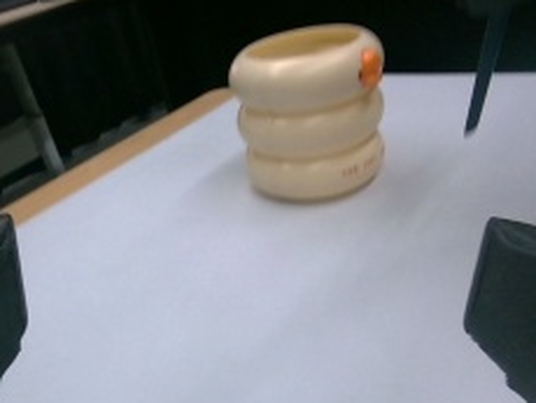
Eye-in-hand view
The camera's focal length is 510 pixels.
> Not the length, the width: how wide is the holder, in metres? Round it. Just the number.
0.10
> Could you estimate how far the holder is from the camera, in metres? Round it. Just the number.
0.32
